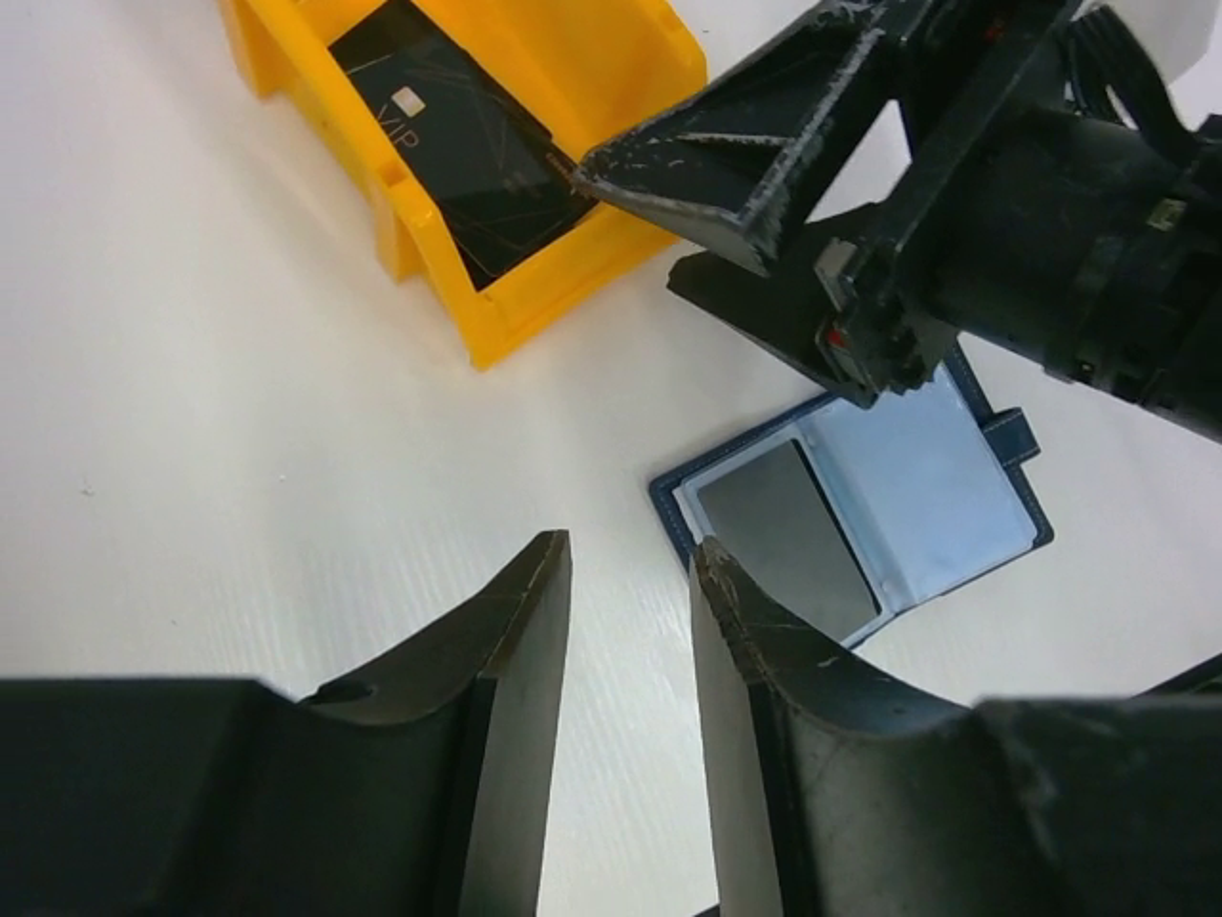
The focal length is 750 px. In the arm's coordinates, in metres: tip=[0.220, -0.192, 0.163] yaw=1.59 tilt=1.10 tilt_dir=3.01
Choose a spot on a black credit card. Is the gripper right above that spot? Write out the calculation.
Black credit card: at (482, 153)
Spot straight below the gripper: (511, 579)
Gap right in the picture ≈ -0.020 m
Gap up in the picture ≈ 0.173 m
Picture right, in the arm's axes = (cos(yaw), sin(yaw)) = (cos(1.59), sin(1.59)) = (-0.019, 1.000)
Picture up, in the arm's axes = (-sin(yaw), cos(yaw)) = (-1.000, -0.019)
Move = gap right · picture right + gap up · picture up = -0.020 · (-0.019, 1.000) + 0.173 · (-1.000, -0.019) = (-0.173, -0.023) m
Target = tip + move = (0.220, -0.192) + (-0.173, -0.023) = (0.047, -0.215) m
Distance to move = √((-0.173)² + (-0.023)²) = 0.175 m
Lined up (within 0.02 m)? 0.175 ≥ 0.02, so no
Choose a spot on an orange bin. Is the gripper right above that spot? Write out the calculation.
Orange bin: at (592, 67)
Spot straight below the gripper: (511, 579)
Gap right in the picture ≈ 0.024 m
Gap up in the picture ≈ 0.211 m
Picture right, in the arm's axes = (cos(yaw), sin(yaw)) = (cos(1.59), sin(1.59)) = (-0.019, 1.000)
Picture up, in the arm's axes = (-sin(yaw), cos(yaw)) = (-1.000, -0.019)
Move = gap right · picture right + gap up · picture up = 0.024 · (-0.019, 1.000) + 0.211 · (-1.000, -0.019) = (-0.211, 0.020) m
Target = tip + move = (0.220, -0.192) + (-0.211, 0.020) = (0.009, -0.172) m
Distance to move = √((-0.211)² + 0.020²) = 0.212 m
Lined up (within 0.02 m)? 0.212 ≥ 0.02, so no
